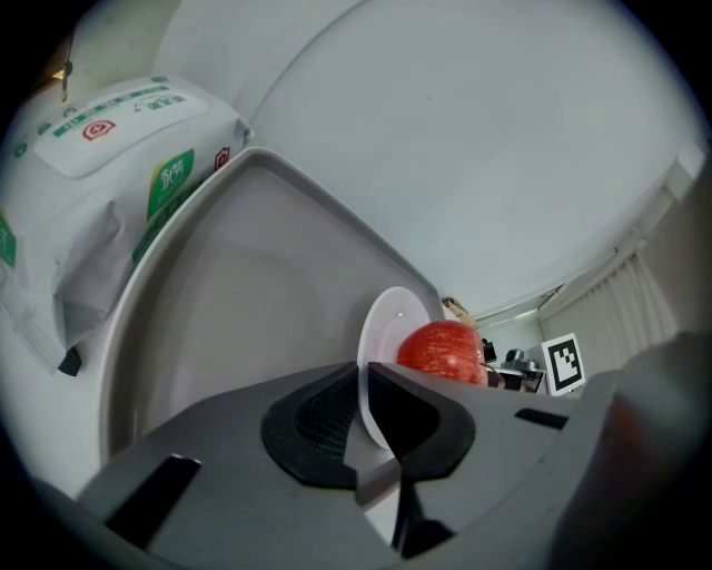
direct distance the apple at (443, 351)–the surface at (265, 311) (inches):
5
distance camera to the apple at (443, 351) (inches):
4
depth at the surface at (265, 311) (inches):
4
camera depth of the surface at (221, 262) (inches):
3
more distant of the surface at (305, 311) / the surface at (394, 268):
surface at (394, 268)
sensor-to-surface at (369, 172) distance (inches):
11
